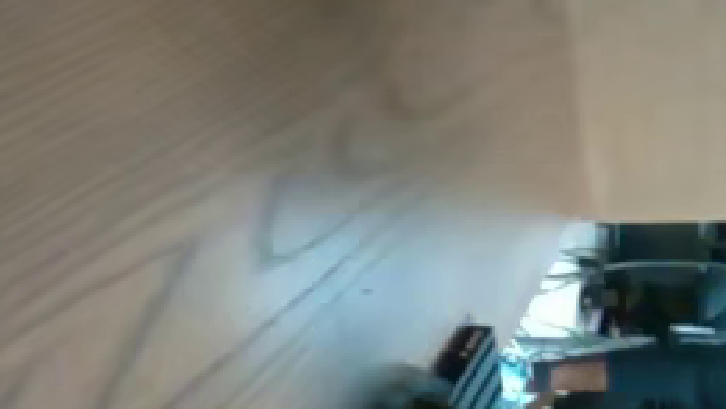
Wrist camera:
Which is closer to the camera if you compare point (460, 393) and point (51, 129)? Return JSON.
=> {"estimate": "point (51, 129)"}
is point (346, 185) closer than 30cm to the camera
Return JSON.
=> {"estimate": false}
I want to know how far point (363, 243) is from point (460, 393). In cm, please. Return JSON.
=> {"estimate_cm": 15.7}
